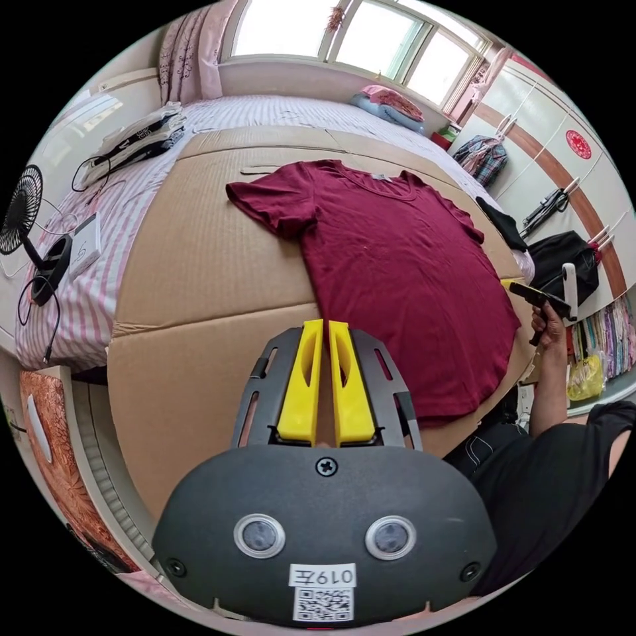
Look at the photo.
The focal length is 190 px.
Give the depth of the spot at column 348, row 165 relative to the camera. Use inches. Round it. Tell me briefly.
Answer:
19 in.
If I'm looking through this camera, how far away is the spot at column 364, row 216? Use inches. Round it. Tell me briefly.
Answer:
Depth: 14 in.
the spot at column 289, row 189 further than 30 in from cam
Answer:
Nope.
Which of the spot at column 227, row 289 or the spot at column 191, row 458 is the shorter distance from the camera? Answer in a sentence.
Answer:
That's the spot at column 191, row 458.
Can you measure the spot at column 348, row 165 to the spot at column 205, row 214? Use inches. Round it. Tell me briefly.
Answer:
Roughly 18 in.
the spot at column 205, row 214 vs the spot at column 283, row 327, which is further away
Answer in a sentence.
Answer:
The spot at column 205, row 214 is deeper.
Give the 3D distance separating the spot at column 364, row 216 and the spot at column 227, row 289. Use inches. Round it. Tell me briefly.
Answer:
Best guess: 12 in.
